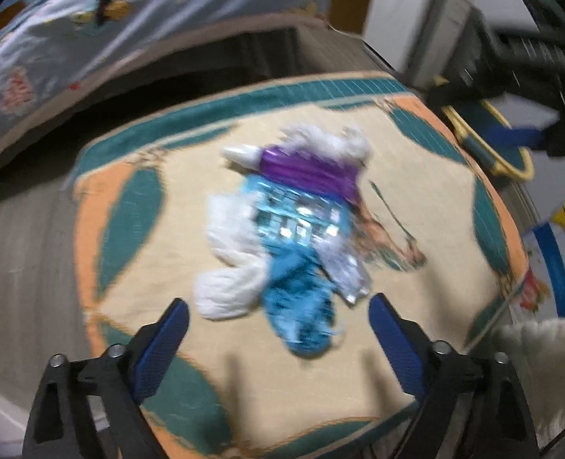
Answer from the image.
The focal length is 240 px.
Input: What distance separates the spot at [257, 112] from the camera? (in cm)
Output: 26.6 cm
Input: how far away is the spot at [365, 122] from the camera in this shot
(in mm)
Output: 275 mm
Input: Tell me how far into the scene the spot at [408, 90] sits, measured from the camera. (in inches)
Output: 12.9 in
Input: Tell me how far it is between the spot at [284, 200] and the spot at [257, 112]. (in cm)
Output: 13.3 cm
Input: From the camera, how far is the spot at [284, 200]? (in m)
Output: 0.207 m
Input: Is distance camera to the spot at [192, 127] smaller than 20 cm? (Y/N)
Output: N
